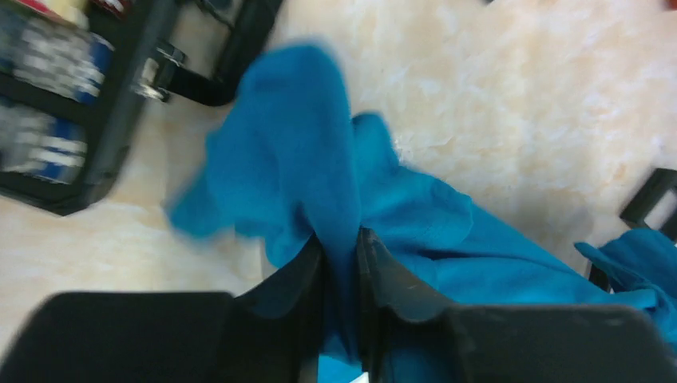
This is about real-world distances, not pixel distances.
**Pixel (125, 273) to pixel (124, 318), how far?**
28.9 centimetres

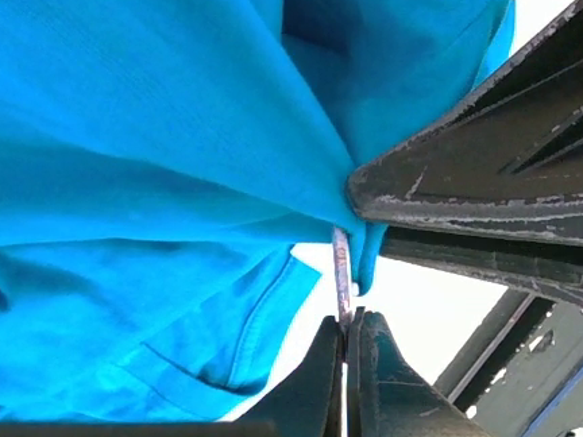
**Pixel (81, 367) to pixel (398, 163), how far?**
19.5 centimetres

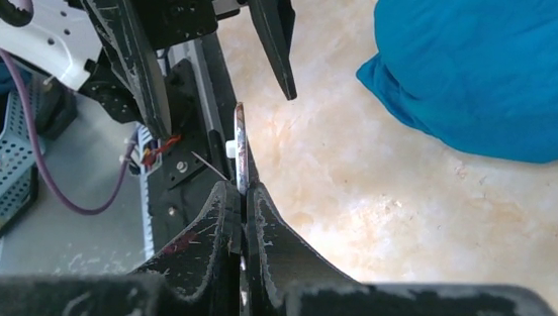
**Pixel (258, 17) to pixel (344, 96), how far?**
26.4 centimetres

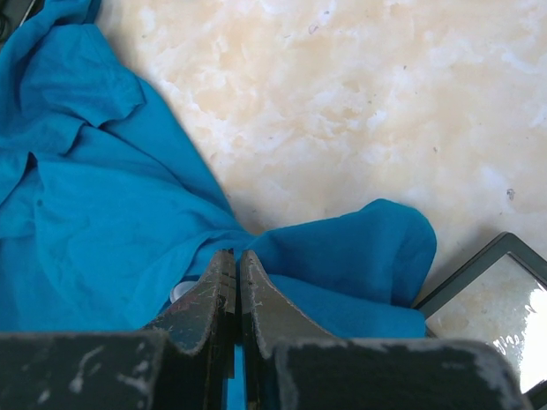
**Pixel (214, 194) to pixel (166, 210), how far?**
3.5 centimetres

